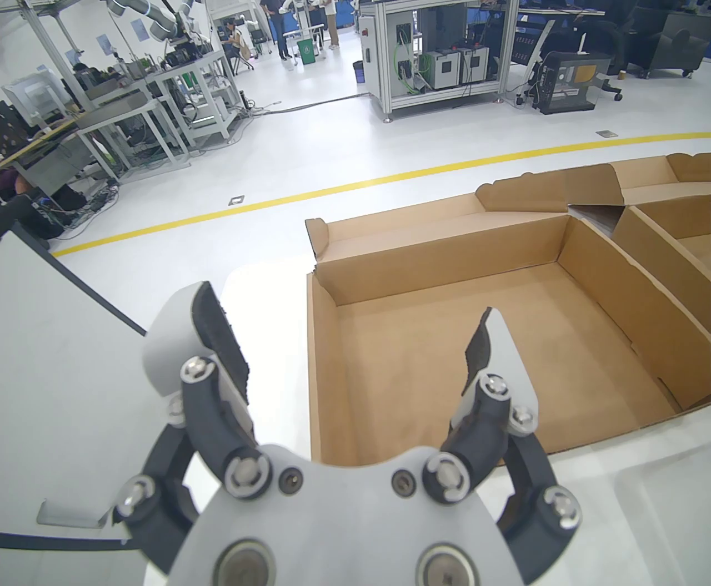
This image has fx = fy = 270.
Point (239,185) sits 2341 millimeters from the camera.
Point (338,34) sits 5140 millimeters from the camera.
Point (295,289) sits 390 millimeters from the camera.
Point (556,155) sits 1833 millimeters from the camera.
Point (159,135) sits 2769 millimeters from the camera.
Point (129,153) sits 3227 millimeters from the camera.
